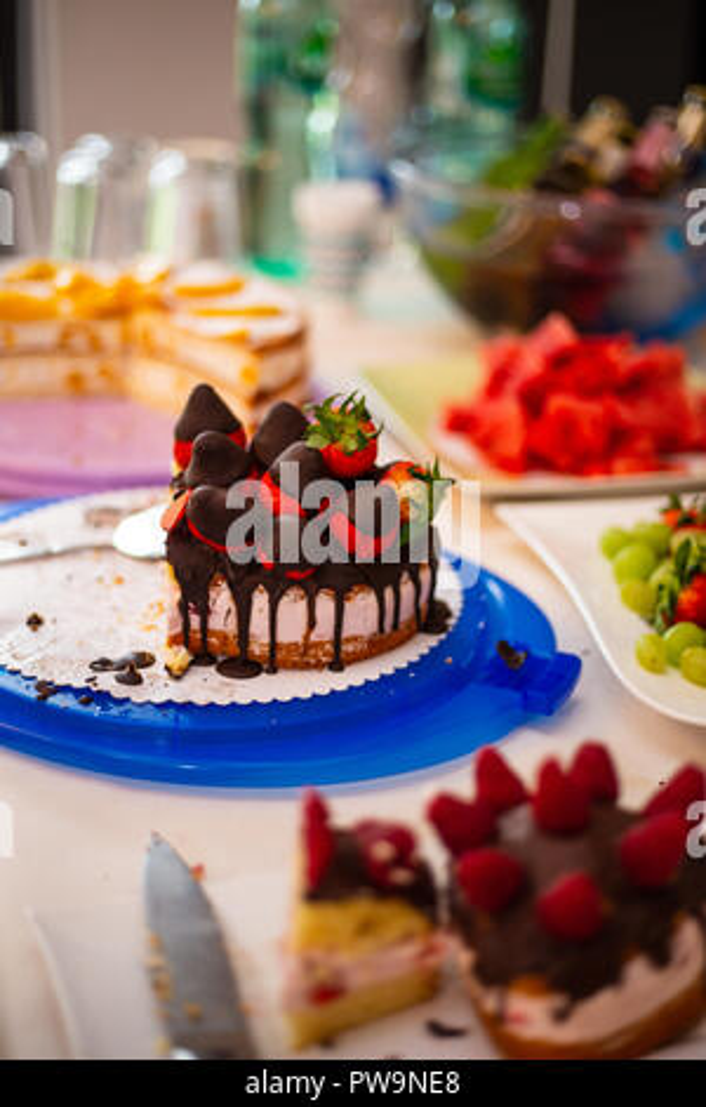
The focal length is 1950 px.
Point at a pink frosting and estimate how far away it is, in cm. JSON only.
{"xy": [297, 613], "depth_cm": 115.0}
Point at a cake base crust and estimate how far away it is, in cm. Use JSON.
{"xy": [302, 648], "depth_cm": 116.0}
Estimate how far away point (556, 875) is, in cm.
87.2
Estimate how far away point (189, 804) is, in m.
1.062
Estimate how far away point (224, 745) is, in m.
1.093
